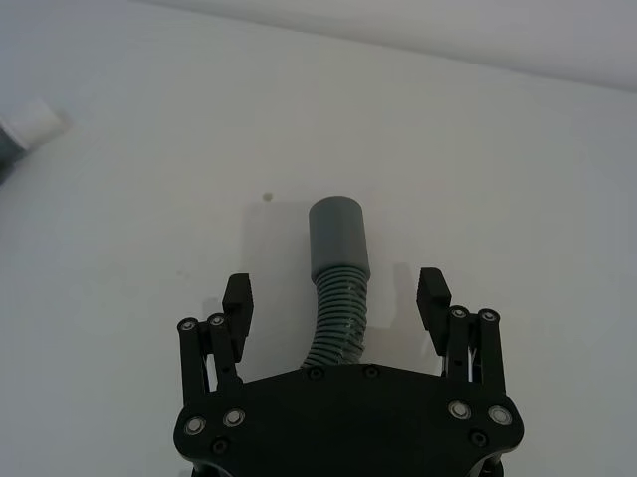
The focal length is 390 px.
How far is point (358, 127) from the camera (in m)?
0.274
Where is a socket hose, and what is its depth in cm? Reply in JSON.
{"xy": [336, 228], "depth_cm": 18.1}
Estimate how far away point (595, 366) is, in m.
0.181
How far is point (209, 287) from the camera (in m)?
0.205
